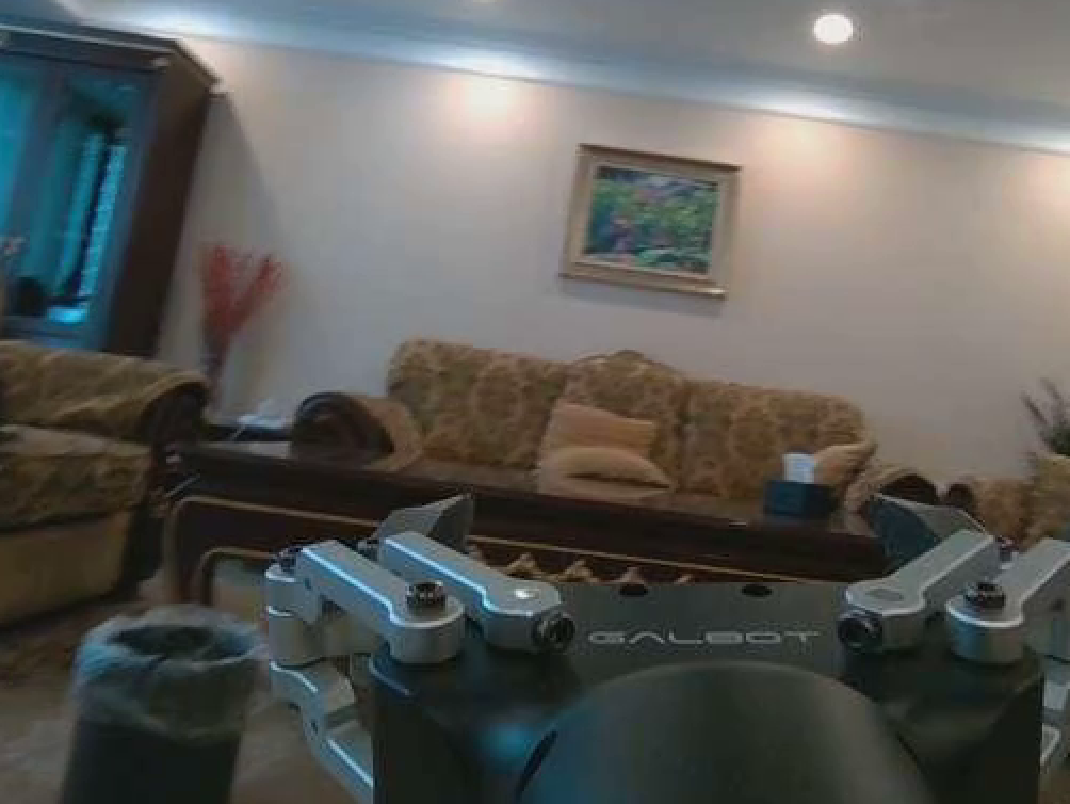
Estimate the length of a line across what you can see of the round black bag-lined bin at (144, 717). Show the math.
True size ≈ 21.6 cm
Edge pixels: (75, 709), (244, 729)
Size in the image = √((244 - 75)² + (729 - 709)²) = 170 px
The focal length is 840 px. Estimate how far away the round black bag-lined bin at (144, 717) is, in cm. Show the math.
Distance from the camera = focal length · true size / size in the image = 840 · 21.6 / 170 = 106.7 cm
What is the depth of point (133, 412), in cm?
232.9
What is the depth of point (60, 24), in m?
3.719
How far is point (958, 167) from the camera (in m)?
4.267
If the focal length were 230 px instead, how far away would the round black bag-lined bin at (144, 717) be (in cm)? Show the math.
Distance from the camera = focal length · true size / size in the image = 230 · 21.6 / 170 = 29.2 cm
